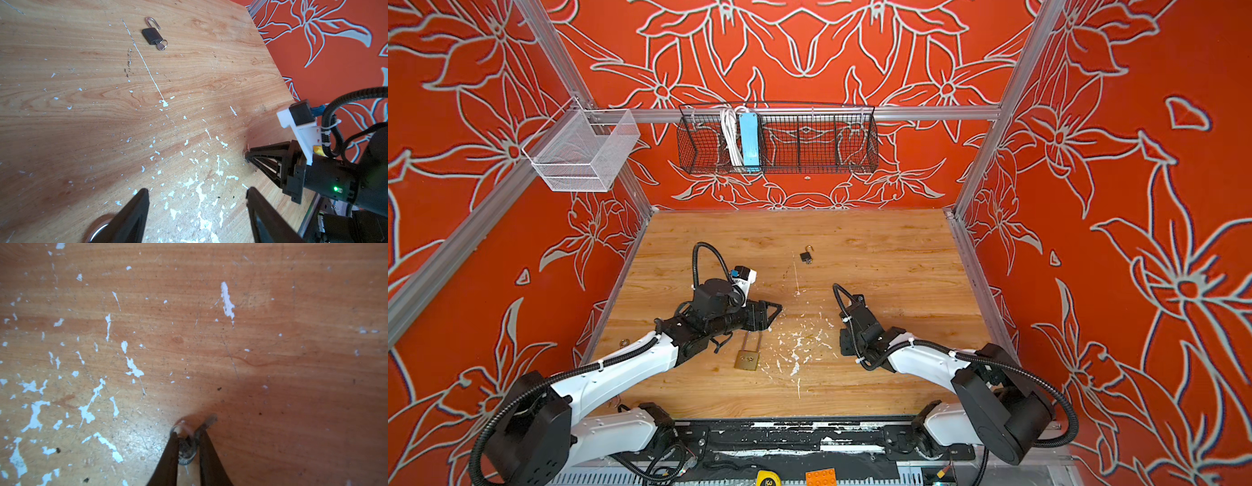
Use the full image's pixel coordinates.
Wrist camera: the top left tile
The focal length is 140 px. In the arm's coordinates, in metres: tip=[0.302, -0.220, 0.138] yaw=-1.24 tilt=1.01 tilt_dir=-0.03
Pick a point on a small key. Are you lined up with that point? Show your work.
Small key: pixel (161, 46)
Going straight down, the gripper lands at: (151, 191)
Gap right in the image ≈ -0.019 m (measured in the arm's xy plane; from this camera angle, the point appears right of the landing spot)
Gap up in the image ≈ 0.252 m
Image right, in the arm's axes = (cos(yaw), sin(yaw)) = (cos(-1.24), sin(-1.24)) = (0.325, -0.946)
Image up, in the arm's axes = (-sin(yaw), cos(yaw)) = (0.946, 0.325)
Move = gap right × image right + gap up × image up = -0.019 × (0.325, -0.946) + 0.252 × (0.946, 0.325) = (0.232, 0.100) m
Target = tip + move = (0.302, -0.220) + (0.232, 0.100) = (0.534, -0.120) m
Length of the move = √(0.232² + 0.100²) = 0.253 m
Lined up (within 0.02 m)? 0.253 ≥ 0.02, so no
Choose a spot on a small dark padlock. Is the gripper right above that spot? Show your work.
Small dark padlock: pixel (152, 35)
Going straight down, the gripper lands at: (151, 191)
Gap right in the image ≈ -0.041 m
Gap up in the image ≈ 0.260 m
Image right, in the arm's axes = (cos(yaw), sin(yaw)) = (cos(-1.24), sin(-1.24)) = (0.325, -0.946)
Image up, in the arm's axes = (-sin(yaw), cos(yaw)) = (0.946, 0.325)
Move = gap right × image right + gap up × image up = -0.041 × (0.325, -0.946) + 0.260 × (0.946, 0.325) = (0.233, 0.123) m
Target = tip + move = (0.302, -0.220) + (0.233, 0.123) = (0.535, -0.097) m
Length of the move = √(0.233² + 0.123²) = 0.263 m
Lined up (within 0.02 m)? 0.263 ≥ 0.02, so no
